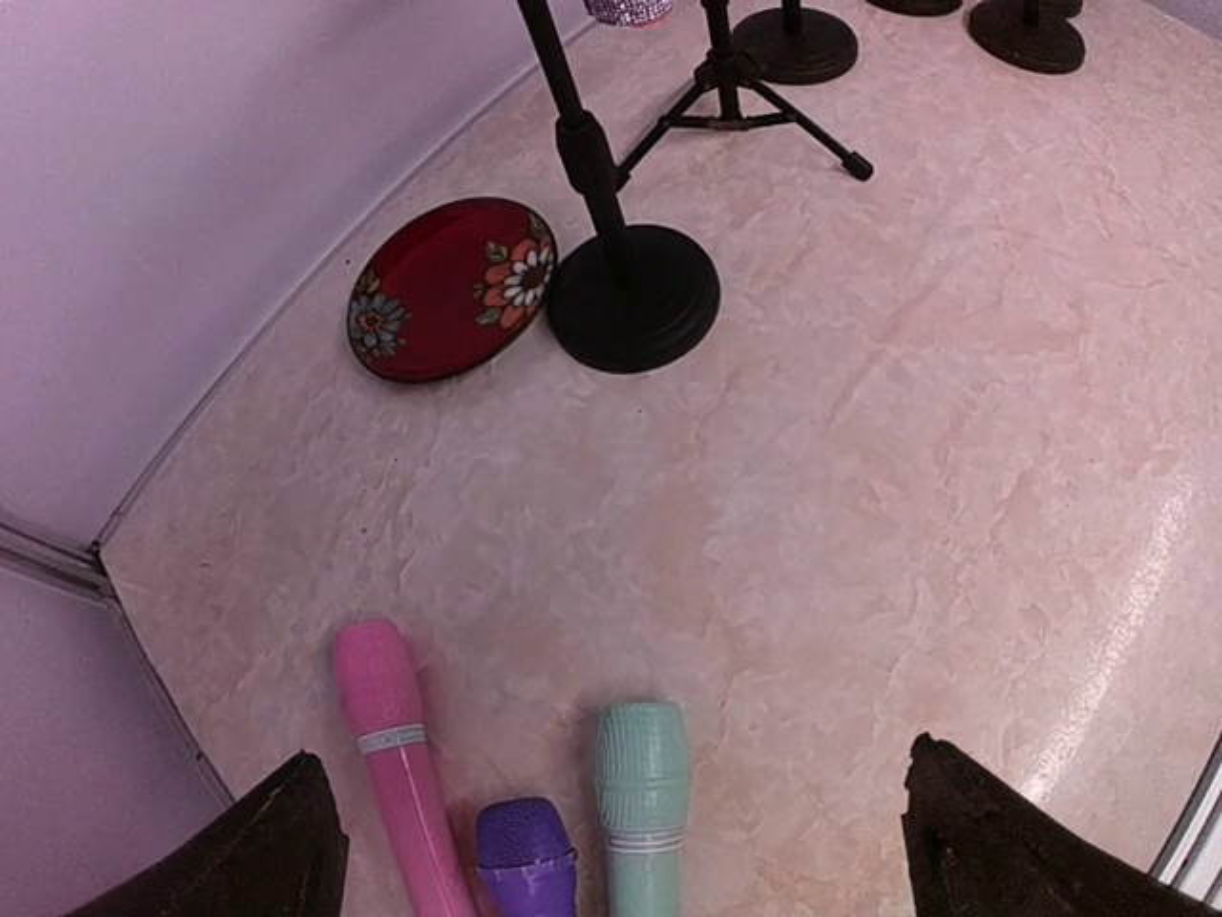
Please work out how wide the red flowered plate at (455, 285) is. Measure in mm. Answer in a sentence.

Edge to edge, the red flowered plate at (455, 285) spans 160 mm.

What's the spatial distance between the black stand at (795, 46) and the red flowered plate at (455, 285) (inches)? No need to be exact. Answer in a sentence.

The red flowered plate at (455, 285) lies at a distance from the black stand at (795, 46) of about 14 in.

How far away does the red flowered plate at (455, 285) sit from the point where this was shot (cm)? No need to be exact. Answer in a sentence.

The camera sees the red flowered plate at (455, 285) at a depth of 46 cm.

